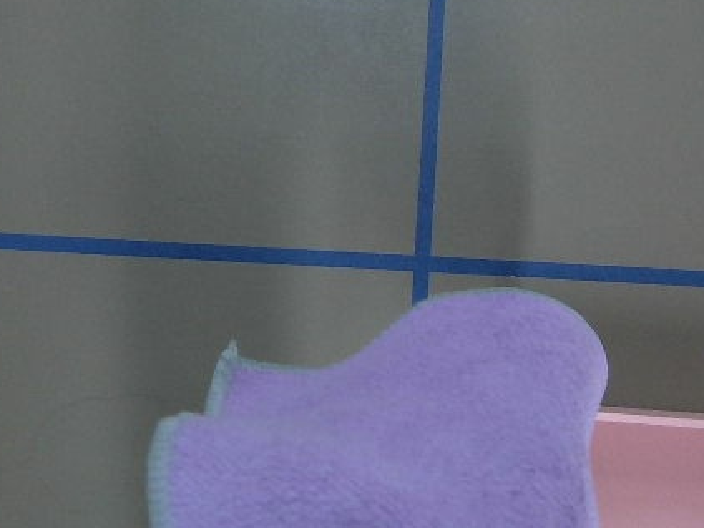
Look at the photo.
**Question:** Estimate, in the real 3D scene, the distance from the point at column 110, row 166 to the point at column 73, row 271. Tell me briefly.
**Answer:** Close to 6.9 cm.

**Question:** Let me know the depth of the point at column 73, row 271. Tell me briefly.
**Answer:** Roughly 48.4 cm from the viewpoint.

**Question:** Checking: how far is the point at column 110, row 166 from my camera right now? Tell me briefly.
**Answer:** Around 48.7 cm.

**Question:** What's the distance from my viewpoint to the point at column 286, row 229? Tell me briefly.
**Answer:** Looks like 48.3 cm.

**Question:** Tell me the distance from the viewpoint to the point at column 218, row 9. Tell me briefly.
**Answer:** About 49.1 cm.

